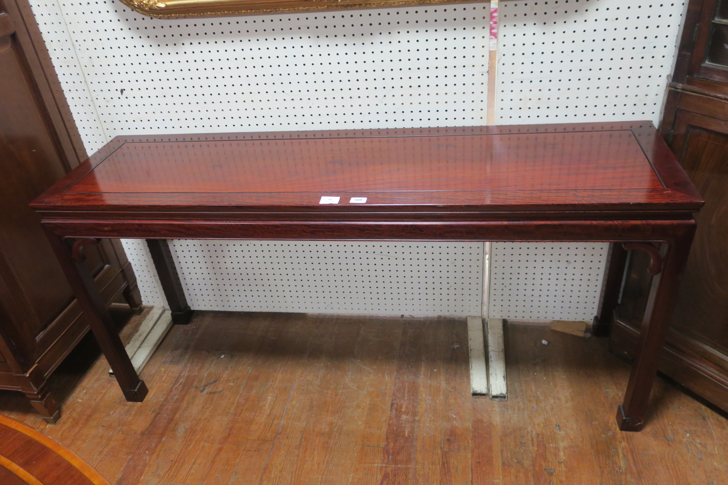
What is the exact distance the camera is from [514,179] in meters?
1.51

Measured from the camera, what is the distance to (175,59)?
1912mm

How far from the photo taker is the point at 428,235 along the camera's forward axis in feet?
4.85

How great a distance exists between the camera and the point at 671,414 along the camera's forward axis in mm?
1895

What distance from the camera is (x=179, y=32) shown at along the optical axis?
6.11 feet

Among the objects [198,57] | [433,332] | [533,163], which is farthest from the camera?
[433,332]

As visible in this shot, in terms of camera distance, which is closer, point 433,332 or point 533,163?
point 533,163

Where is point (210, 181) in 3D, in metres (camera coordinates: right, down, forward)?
(-0.47, -0.19, 1.66)

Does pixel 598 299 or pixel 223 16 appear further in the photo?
pixel 598 299

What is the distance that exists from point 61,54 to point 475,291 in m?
1.81

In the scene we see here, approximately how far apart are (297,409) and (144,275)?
3.27 feet

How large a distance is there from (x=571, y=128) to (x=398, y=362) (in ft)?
3.62

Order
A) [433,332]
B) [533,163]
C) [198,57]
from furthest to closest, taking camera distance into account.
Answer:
[433,332], [198,57], [533,163]

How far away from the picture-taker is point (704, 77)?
1.57m

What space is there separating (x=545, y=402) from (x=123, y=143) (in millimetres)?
1824

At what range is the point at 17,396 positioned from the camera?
2188mm

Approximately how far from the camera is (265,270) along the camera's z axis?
2348mm

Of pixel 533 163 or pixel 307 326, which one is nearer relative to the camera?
pixel 533 163

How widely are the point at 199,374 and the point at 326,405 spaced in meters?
0.58

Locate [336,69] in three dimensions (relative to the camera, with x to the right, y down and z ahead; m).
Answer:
(-0.09, -0.59, 1.85)

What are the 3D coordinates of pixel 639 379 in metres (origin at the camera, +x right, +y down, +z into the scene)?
(0.87, 0.44, 1.72)

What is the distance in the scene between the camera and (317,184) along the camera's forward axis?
158 cm

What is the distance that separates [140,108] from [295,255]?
821 mm
